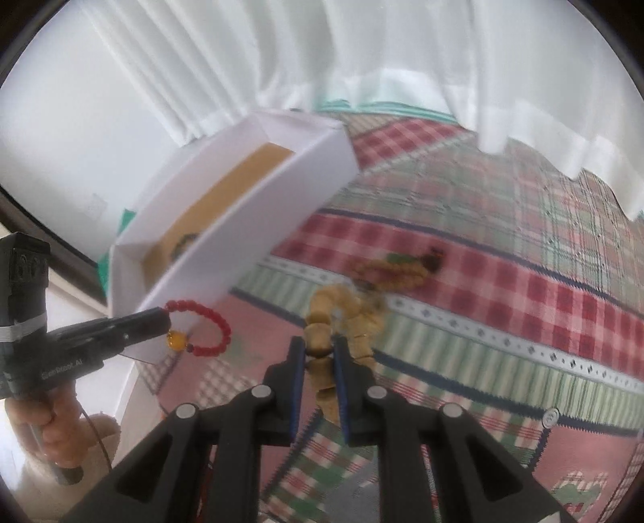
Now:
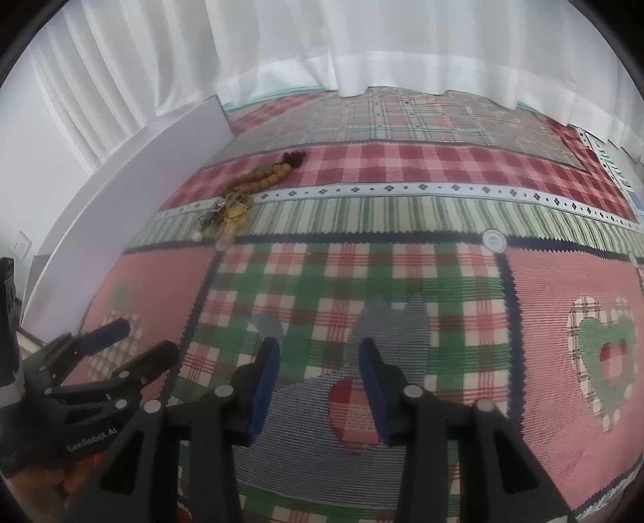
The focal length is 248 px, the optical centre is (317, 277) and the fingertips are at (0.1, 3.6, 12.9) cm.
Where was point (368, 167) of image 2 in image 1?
[498, 301]
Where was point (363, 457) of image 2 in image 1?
out of view
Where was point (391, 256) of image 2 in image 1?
[481, 416]
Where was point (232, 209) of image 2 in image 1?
[370, 317]
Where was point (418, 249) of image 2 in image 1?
[500, 415]
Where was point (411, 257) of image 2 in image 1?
[492, 421]
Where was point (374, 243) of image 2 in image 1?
[475, 402]
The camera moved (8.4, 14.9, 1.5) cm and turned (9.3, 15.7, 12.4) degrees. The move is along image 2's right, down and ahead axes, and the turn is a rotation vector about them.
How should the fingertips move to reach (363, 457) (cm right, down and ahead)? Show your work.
Same point in image 1: out of view, so can't triangulate
Depth ≈ 11.1 cm
Right of the camera ≈ 2.6 cm
Down from the camera ≈ 10.1 cm
Offset = (right, down, depth) - fingertips = (2.6, 10.1, 11.1) - (0.1, 3.6, 12.9) = (2.5, 6.5, -1.8) cm
Between the fingers? no
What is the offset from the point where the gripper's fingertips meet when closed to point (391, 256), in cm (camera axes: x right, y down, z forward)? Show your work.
Same point in image 1: (481, 416)
Lens distortion: too large to triangulate
Depth ≈ 17.9 cm
Right of the camera ≈ 5.5 cm
Down from the camera ≈ -1.6 cm
Offset = (right, down, depth) - fingertips = (5.5, -1.6, 17.9) - (0.1, 3.6, 12.9) = (5.4, -5.2, 5.0) cm
Between the fingers? no
